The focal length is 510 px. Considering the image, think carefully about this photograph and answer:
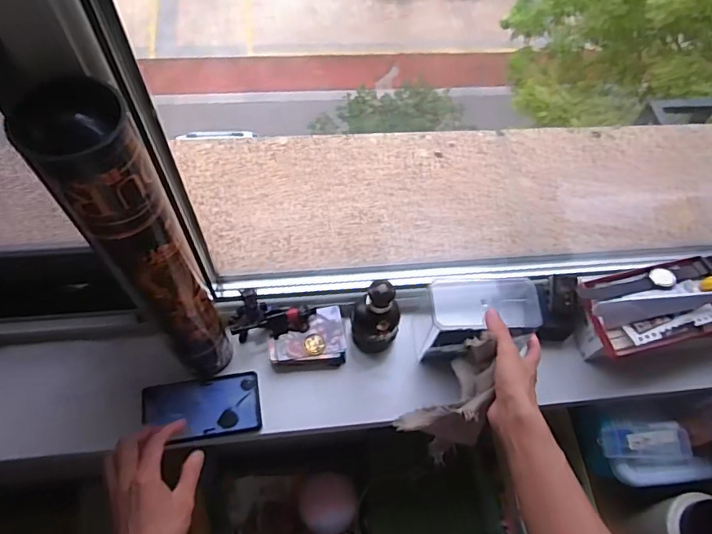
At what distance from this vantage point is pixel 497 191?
809 millimetres

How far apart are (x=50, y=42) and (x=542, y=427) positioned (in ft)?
1.602

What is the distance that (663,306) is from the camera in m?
0.626

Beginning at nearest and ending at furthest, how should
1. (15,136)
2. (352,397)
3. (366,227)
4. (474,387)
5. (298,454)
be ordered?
(15,136) → (474,387) → (352,397) → (366,227) → (298,454)

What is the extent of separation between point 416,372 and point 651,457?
1.135 ft

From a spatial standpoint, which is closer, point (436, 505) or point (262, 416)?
point (262, 416)

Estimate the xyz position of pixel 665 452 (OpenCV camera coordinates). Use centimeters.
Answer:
(43.1, 25.8, 67.8)

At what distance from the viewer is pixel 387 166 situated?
823 millimetres

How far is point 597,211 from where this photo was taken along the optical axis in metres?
0.793

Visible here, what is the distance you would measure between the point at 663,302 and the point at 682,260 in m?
0.098

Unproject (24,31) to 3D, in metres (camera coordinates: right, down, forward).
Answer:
(-0.189, -0.134, 0.308)

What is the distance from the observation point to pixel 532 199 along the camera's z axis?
31.64 inches

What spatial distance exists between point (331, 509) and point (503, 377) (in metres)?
0.438

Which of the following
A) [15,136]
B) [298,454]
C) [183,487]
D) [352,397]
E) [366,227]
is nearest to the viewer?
[15,136]

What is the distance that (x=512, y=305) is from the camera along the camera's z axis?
0.598 meters

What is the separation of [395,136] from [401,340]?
14.46 inches

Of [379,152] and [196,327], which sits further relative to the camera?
[379,152]

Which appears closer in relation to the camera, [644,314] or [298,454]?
[644,314]

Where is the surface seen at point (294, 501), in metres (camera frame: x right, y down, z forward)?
(-0.102, 0.389, 0.818)

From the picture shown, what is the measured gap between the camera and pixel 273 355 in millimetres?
628

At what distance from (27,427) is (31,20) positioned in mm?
533

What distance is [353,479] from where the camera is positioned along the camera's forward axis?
815 mm

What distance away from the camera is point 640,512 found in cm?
70.5
